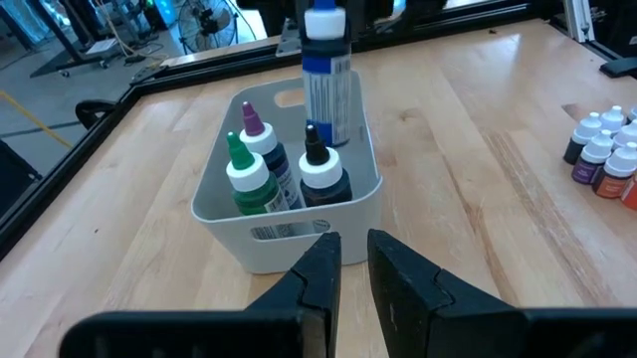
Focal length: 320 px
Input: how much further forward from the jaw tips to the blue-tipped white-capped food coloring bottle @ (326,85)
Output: 13.5 cm along the approach axis.
